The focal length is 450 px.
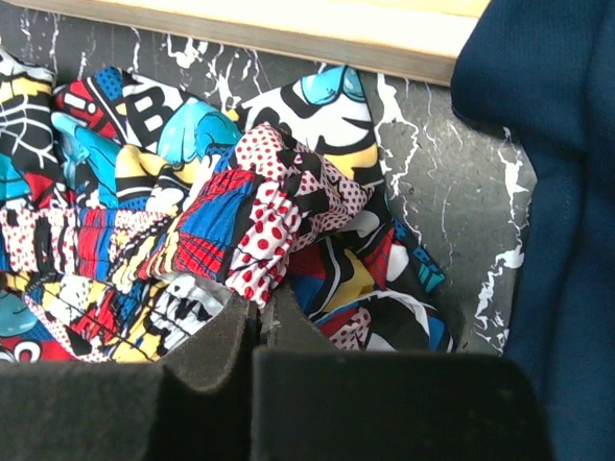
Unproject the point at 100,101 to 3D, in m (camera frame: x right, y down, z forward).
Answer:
(-0.133, -0.083, 0.285)

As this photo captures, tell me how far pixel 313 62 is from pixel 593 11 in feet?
0.447

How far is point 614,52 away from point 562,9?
25 millimetres

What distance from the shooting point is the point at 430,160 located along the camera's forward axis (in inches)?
9.29

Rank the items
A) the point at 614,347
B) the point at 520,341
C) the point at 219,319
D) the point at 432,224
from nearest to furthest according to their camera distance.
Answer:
1. the point at 219,319
2. the point at 614,347
3. the point at 520,341
4. the point at 432,224

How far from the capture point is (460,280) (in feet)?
0.769

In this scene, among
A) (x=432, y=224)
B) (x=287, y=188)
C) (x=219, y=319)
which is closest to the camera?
(x=219, y=319)

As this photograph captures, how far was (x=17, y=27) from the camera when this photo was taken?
1.118ft

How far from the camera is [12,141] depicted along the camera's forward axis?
0.284 metres

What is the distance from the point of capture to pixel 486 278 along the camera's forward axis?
0.230 metres

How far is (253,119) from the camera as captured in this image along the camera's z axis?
0.847 feet

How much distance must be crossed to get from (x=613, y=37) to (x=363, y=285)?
0.124 meters

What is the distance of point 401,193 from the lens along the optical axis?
0.242 m

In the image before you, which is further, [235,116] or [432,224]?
[235,116]

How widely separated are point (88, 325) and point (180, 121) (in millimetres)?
133

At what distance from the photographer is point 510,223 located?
22.4 cm

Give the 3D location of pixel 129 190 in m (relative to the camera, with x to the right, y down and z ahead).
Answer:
(-0.102, -0.023, 0.255)

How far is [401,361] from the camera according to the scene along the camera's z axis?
0.034 m

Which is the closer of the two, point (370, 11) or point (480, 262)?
point (370, 11)

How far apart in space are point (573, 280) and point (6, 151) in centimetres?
32.9

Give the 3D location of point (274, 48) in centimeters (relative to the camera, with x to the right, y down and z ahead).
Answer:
(-1.9, -10.2, 25.3)

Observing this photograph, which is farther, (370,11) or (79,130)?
(79,130)

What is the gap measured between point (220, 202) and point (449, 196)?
0.133 meters
